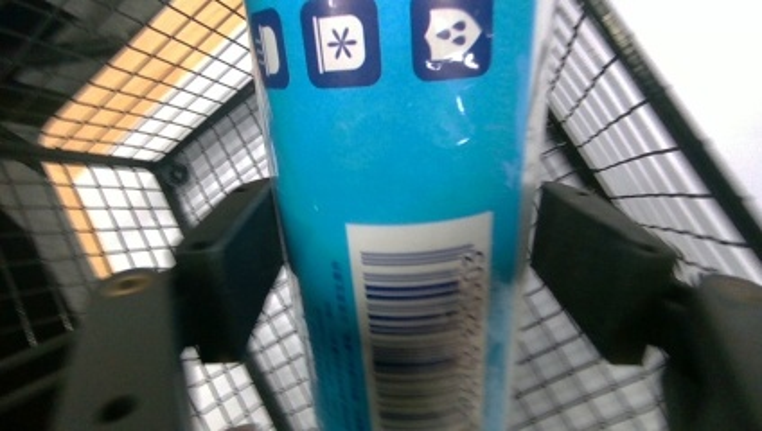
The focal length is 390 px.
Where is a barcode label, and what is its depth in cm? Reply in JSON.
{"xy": [419, 263], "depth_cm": 7.0}
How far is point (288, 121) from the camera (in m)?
0.069
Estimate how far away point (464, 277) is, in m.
0.072
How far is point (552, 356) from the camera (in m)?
0.183
